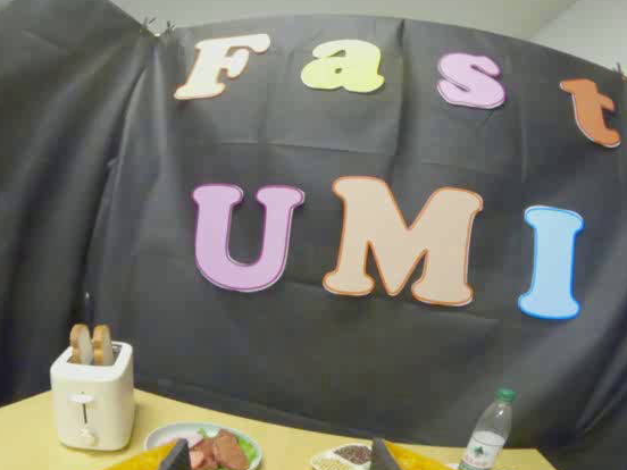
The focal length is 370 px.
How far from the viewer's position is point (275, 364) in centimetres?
79.6

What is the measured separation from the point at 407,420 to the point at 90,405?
0.65m

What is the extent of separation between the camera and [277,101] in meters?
0.93

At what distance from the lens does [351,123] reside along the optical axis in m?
0.87

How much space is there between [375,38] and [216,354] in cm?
106.7

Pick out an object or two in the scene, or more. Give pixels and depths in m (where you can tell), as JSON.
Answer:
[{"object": "white toaster", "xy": [92, 394], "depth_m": 0.432}, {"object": "small divided dish", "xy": [345, 464], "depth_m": 0.520}, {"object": "water bottle", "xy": [487, 436]}]

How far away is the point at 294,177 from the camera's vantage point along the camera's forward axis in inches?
34.35

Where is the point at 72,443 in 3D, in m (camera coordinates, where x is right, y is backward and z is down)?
(-0.384, -0.404, 0.354)

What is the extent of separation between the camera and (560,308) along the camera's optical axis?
27.15 inches

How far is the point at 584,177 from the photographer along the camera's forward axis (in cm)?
73.0

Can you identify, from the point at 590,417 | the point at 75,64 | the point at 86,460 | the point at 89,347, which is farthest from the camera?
the point at 75,64

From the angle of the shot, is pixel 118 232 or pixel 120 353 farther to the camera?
pixel 118 232

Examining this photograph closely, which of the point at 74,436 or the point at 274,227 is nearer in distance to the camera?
the point at 74,436

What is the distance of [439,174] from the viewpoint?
80.7cm

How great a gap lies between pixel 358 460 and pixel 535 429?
0.45 m

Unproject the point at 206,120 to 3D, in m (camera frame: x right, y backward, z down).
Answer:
(-0.285, -0.963, -0.374)

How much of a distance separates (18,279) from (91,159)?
0.44 metres

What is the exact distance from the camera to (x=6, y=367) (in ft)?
2.15
